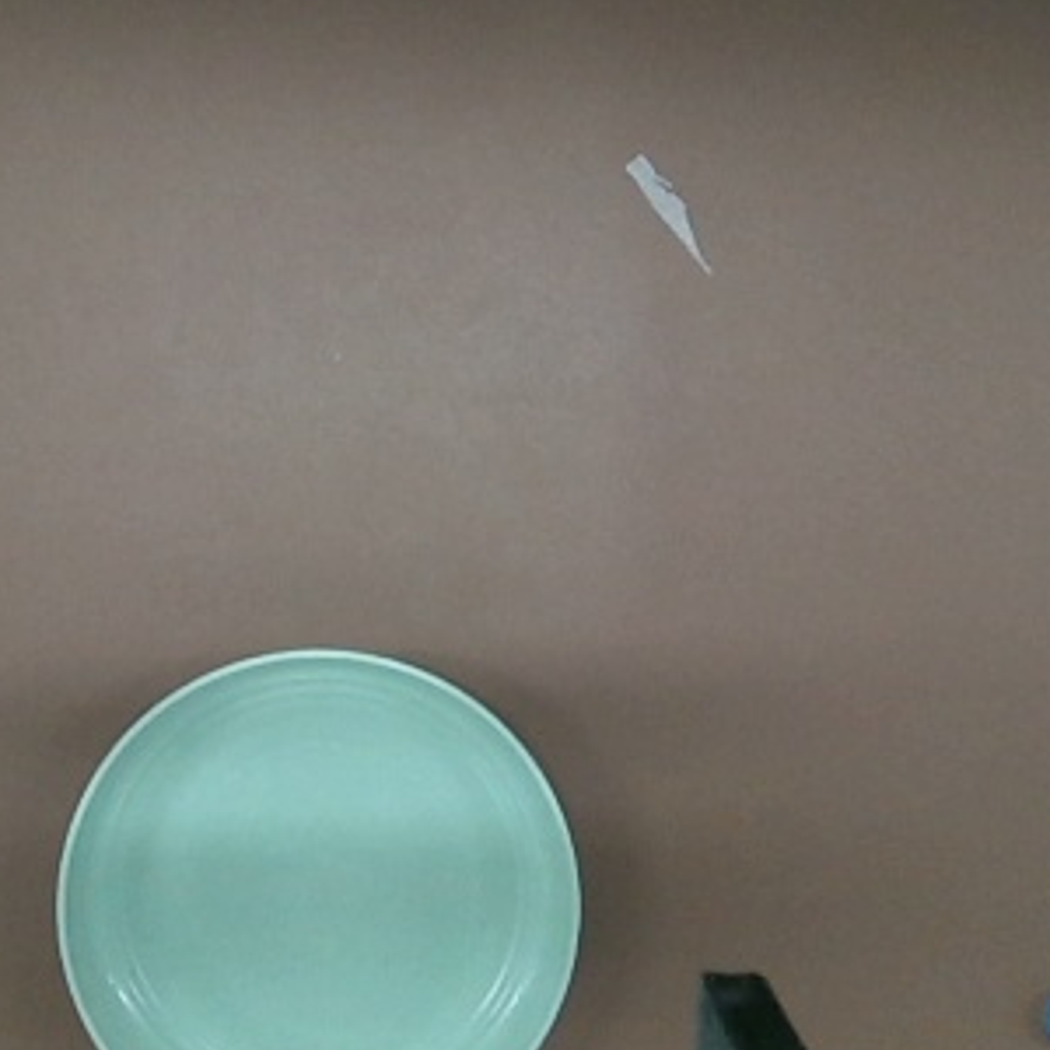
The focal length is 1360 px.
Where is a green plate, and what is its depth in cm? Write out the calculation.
Location: (316, 894)
Opposite edges: (61, 908), (579, 908)
Span in pixels = 579 - 61 = 518 px
Physical span ~ 19.9 cm
Depth = focal length * physical span / span in pixels = 1360 * 19.9 / 518 = 52.2 cm
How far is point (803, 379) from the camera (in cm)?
54.4
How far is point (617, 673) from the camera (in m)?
0.54
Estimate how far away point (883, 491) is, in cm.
54.4
